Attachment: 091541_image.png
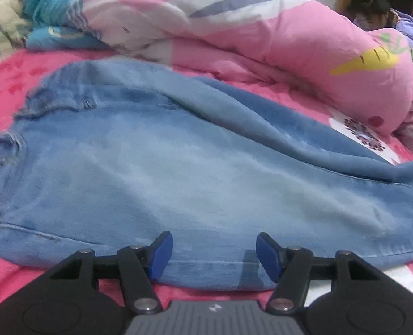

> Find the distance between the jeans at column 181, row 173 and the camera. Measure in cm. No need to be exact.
Around 21 cm.
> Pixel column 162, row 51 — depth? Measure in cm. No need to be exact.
Around 48 cm.
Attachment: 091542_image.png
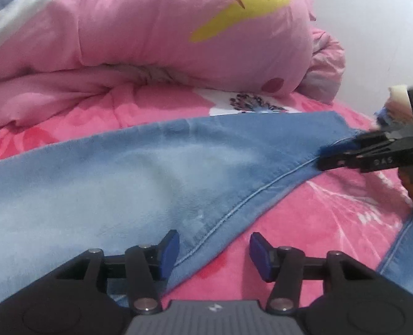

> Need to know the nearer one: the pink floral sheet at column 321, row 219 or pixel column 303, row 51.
The pink floral sheet at column 321, row 219.
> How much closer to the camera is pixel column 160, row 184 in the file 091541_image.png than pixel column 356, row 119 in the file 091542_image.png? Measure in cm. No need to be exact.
33 cm.
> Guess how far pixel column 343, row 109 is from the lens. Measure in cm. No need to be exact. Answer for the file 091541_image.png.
Around 51 cm.
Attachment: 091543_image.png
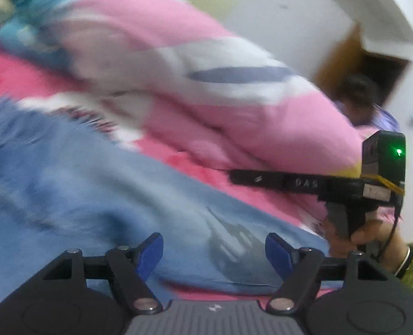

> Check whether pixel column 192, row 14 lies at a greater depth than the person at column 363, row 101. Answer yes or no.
No.
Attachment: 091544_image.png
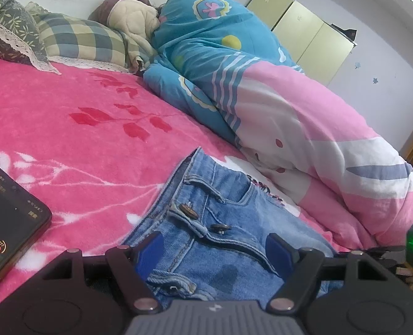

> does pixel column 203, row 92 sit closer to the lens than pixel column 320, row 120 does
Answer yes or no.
No.
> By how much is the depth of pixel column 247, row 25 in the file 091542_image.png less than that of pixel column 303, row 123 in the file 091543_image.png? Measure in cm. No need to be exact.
13 cm.
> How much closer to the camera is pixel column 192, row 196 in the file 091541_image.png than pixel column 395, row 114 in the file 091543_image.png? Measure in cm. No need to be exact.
135 cm.
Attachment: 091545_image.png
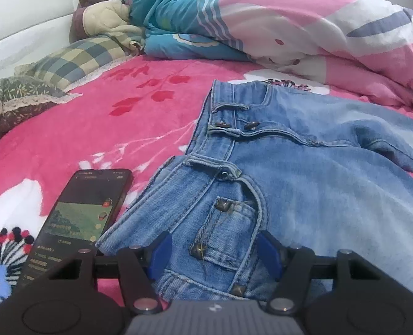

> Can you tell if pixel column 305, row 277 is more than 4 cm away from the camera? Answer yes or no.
Yes.
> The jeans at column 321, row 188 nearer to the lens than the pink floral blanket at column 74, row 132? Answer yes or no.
Yes.
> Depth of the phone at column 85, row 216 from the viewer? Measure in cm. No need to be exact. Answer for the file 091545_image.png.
Around 18 cm.
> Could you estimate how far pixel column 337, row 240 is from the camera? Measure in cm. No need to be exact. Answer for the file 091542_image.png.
Around 17 cm.
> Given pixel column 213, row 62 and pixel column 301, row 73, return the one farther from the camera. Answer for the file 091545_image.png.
Pixel column 213, row 62.
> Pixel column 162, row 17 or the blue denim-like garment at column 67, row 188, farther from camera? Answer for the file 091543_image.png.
Pixel column 162, row 17.
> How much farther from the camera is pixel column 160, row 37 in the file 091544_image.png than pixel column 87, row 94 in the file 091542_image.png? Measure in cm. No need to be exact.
36 cm.
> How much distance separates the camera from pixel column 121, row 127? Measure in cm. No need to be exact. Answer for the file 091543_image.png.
Around 37 cm.
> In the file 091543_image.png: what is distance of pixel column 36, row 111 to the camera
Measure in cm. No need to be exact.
Around 23 cm.
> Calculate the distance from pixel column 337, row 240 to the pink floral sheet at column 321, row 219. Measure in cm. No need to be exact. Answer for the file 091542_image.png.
Around 3 cm.
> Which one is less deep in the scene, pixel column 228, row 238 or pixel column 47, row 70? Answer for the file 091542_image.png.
Pixel column 228, row 238.
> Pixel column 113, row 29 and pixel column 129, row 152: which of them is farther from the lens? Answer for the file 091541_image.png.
Pixel column 113, row 29.
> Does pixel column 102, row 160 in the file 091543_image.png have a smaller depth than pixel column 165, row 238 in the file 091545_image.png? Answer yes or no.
No.
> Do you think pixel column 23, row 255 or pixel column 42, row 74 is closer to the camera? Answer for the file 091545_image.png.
Pixel column 23, row 255.
